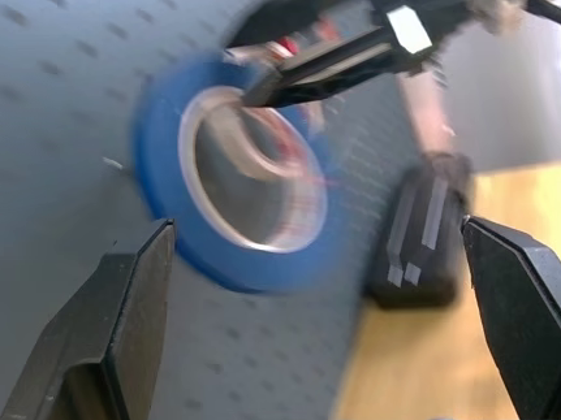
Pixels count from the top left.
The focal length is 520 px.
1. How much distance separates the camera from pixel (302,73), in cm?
~24.9 cm.
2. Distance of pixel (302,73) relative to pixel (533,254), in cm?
~17.1 cm.
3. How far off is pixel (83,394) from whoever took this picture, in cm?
~8.1 cm.
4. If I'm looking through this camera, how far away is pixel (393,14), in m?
~0.247 m.
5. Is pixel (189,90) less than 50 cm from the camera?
Yes.
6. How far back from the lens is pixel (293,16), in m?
~0.274 m.
